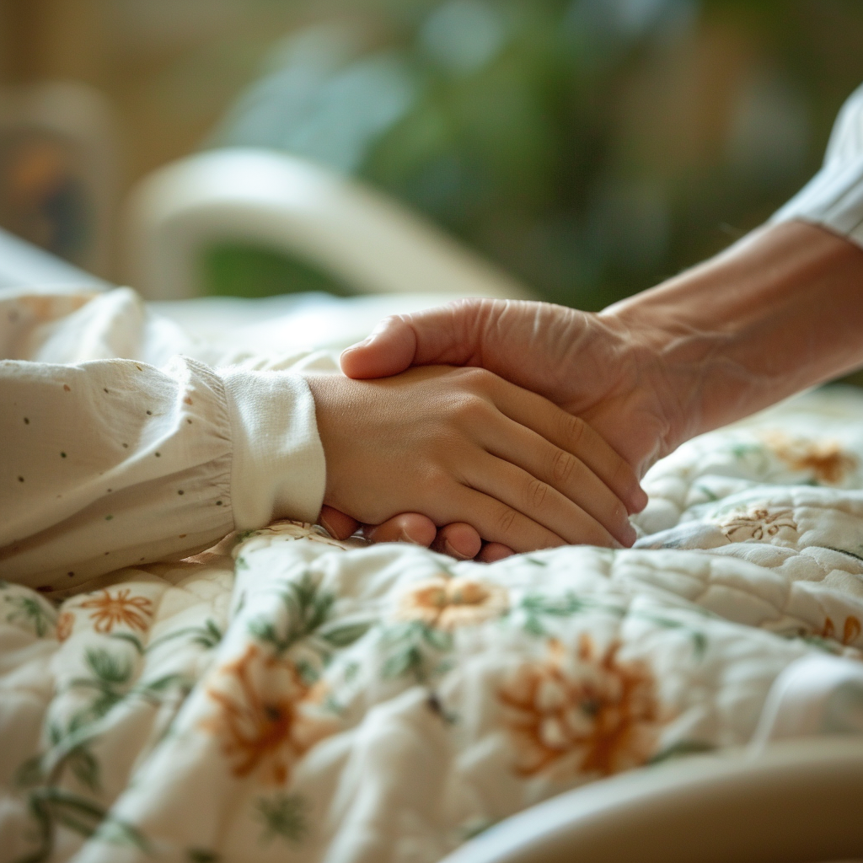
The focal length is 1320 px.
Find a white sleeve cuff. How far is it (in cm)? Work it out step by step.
Position in the image: (274, 447)
Edge pixels: (263, 372), (282, 517)
Apparent size = √((282 - 263)² + (517 - 372)²) = 146 px
Physical size ≈ 7.5 cm
Distance from the camera = focal length · physical size / apparent size = 1320 · 7.5 / 146 = 67.8 cm
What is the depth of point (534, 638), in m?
0.55
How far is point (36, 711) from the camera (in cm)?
54.4
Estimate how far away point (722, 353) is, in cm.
82.9
